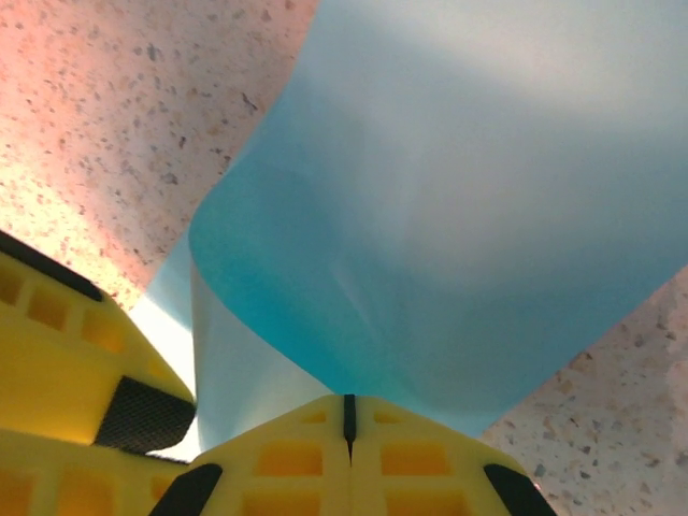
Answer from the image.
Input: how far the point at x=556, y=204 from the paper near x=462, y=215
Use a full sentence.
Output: Taking depth into account, the point at x=556, y=204 and the paper near x=462, y=215 are 1.9 cm apart.
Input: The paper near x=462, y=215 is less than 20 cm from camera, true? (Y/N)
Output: Y.
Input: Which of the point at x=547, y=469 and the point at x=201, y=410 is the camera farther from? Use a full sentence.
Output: Between the point at x=547, y=469 and the point at x=201, y=410, the one lying at greater depth is the point at x=201, y=410.
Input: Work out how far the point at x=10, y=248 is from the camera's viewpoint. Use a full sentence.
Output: From the lens, the point at x=10, y=248 is about 8.9 cm away.
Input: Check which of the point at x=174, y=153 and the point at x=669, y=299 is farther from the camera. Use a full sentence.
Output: Of the point at x=174, y=153 and the point at x=669, y=299, the one with the larger depth is the point at x=174, y=153.
